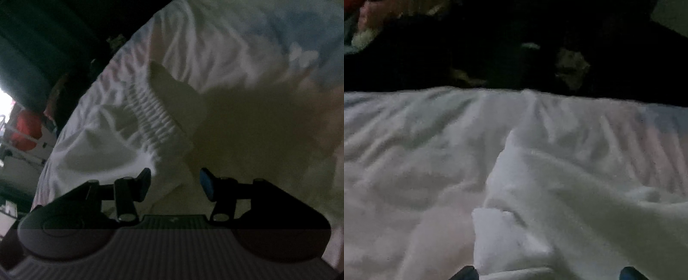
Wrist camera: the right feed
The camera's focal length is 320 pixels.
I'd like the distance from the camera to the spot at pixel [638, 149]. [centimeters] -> 47.7 centimeters.
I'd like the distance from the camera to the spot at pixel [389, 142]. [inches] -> 14.4 inches.
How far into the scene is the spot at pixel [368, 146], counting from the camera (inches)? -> 13.9 inches.
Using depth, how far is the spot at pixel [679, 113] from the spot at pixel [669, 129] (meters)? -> 0.126 meters.
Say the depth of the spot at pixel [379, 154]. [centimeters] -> 34.6 centimeters.
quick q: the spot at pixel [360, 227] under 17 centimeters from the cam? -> No.
